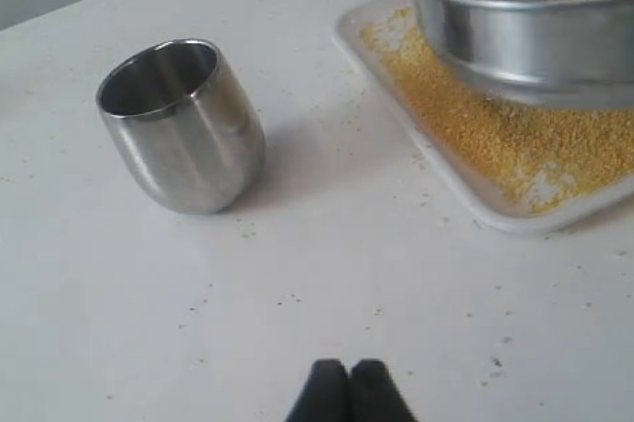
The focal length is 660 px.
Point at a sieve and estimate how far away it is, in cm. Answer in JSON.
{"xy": [592, 31], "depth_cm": 23.9}
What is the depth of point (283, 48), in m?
0.48
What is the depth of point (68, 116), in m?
0.49
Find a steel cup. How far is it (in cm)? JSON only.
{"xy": [182, 123], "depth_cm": 32.0}
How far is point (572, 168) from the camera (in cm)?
32.4
